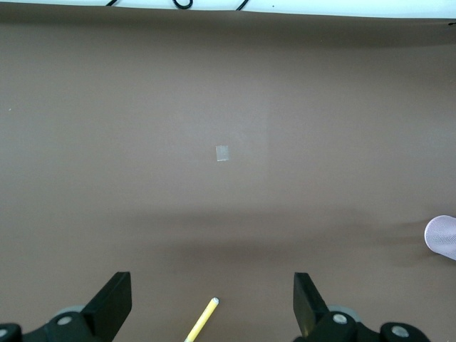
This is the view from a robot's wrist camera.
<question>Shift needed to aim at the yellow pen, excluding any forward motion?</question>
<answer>left: 26 mm, down: 233 mm</answer>
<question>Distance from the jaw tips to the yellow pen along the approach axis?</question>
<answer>roughly 369 mm</answer>
